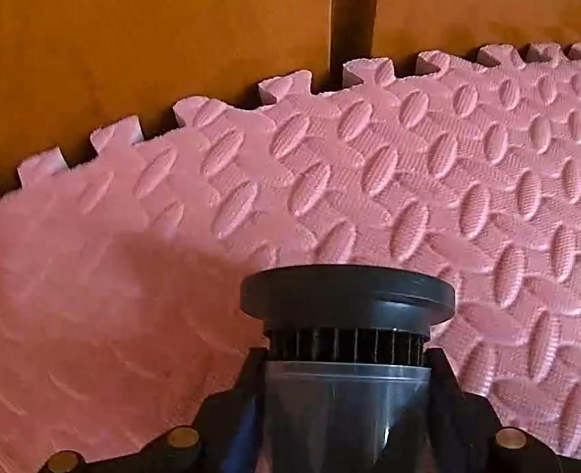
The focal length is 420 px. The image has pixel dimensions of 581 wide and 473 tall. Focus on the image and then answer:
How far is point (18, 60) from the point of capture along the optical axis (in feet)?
0.475

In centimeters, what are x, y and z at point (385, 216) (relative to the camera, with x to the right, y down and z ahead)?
(3.7, -0.8, 16.0)

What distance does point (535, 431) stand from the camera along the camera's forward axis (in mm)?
115

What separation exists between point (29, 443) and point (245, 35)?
196 millimetres

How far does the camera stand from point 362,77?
202 millimetres

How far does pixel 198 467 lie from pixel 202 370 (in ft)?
0.205

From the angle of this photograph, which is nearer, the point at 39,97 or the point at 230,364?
the point at 230,364

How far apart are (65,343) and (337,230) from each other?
0.379 feet

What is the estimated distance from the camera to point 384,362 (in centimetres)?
9.2

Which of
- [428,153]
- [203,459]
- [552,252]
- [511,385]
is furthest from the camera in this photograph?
[428,153]

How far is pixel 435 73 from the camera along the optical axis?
0.204 m

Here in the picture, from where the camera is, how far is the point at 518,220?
157mm

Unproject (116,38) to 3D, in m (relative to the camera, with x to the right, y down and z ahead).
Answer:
(-0.079, -0.087, 0.158)

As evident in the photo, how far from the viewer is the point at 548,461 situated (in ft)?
0.198

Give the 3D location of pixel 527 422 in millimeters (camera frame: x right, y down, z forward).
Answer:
(81, 65, 117)

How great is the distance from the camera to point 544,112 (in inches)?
7.46

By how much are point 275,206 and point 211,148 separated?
0.044 m

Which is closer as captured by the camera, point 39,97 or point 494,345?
point 494,345

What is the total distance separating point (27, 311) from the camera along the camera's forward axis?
0.147 metres

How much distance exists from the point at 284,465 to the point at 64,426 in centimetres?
8.9

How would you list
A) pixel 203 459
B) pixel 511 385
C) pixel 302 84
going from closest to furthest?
pixel 203 459, pixel 511 385, pixel 302 84

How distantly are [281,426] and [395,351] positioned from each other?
33 millimetres
